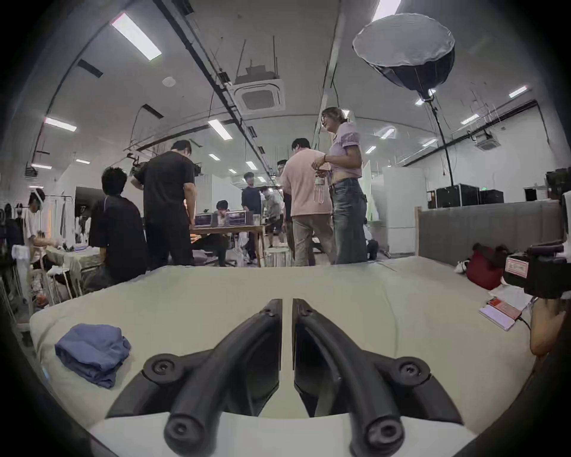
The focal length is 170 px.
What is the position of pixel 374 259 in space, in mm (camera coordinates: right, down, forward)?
(1629, 555, 2819)

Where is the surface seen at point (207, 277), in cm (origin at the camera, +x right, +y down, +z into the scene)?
(-44.0, 27.4, 86.5)

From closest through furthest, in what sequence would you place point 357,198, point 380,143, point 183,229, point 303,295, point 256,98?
point 303,295, point 357,198, point 183,229, point 256,98, point 380,143

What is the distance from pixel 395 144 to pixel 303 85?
4920 millimetres

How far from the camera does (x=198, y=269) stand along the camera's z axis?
1.029 metres

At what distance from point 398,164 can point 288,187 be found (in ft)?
23.048

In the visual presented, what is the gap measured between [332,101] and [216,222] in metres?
5.256

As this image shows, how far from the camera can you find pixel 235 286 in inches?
29.65

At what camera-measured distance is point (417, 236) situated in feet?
3.432

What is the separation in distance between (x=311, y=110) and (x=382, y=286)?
6.278 meters

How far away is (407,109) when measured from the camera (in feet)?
13.305

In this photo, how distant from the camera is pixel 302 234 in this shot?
1745mm

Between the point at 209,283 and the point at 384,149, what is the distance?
8.044 m

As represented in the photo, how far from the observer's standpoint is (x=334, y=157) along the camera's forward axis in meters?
1.065

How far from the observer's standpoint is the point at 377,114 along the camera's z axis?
16.109 ft

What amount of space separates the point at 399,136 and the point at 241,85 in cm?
682.8

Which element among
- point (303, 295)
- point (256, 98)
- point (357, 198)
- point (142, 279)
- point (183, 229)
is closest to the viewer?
point (303, 295)

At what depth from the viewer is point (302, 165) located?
65.26 inches

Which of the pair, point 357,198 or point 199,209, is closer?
point 357,198

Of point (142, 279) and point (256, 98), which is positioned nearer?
point (142, 279)

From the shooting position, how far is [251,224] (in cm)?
201.3

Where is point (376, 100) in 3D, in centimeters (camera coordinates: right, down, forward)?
(304.2, -433.7, 408.5)
